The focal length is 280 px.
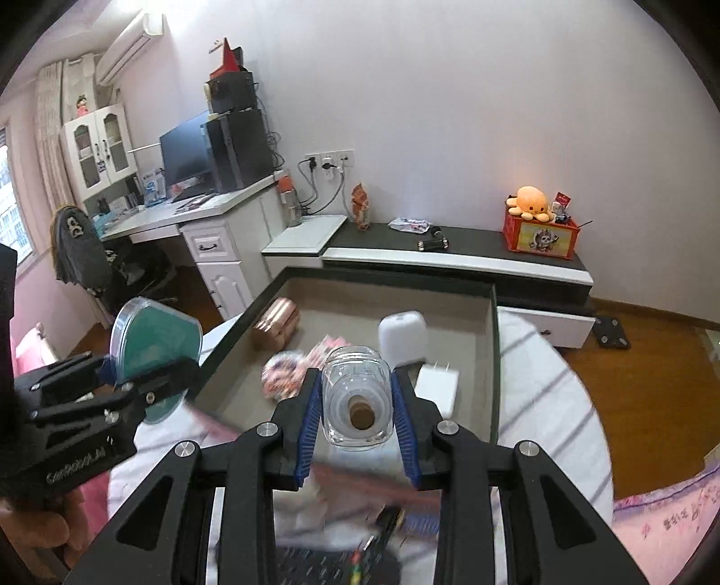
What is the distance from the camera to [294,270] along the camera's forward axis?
38.2 centimetres

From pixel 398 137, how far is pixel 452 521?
133.6 centimetres

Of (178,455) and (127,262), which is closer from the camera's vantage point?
(178,455)

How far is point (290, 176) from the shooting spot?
4.403 feet

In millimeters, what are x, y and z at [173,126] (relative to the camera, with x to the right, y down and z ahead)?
(-1223, -1222, 1261)

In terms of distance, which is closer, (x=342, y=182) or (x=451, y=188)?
(x=451, y=188)

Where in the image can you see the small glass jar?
[358,396]

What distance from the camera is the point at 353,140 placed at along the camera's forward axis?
1.144 m

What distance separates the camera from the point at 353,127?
3.611 feet

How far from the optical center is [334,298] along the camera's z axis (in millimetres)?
382

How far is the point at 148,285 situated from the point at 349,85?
171.6 centimetres

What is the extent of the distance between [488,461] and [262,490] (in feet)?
0.208

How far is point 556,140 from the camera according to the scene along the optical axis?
32.41 inches

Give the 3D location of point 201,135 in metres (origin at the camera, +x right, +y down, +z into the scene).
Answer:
(-0.845, -0.952, 1.137)

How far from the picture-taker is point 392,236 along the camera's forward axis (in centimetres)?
123.3

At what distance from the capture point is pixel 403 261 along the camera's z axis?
106.1cm

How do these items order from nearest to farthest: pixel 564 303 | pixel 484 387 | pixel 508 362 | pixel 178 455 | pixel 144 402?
pixel 178 455
pixel 144 402
pixel 484 387
pixel 508 362
pixel 564 303

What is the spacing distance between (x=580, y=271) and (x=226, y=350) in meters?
1.267
